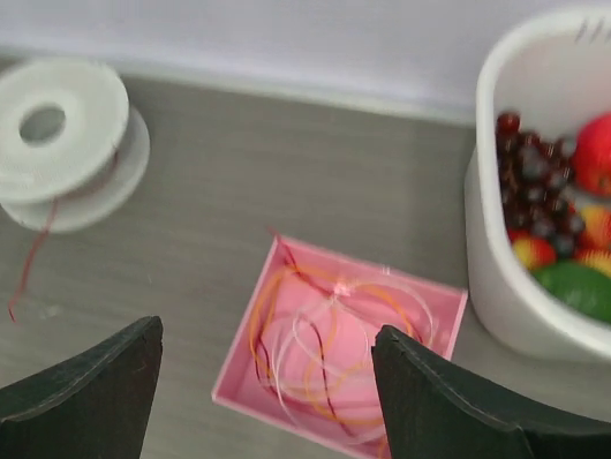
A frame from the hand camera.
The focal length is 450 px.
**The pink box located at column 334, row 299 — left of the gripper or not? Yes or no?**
no

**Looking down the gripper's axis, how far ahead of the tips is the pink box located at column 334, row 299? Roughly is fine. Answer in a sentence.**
Along the tool axis, the pink box located at column 334, row 299 sits beyond the tool tip by 18 centimetres.

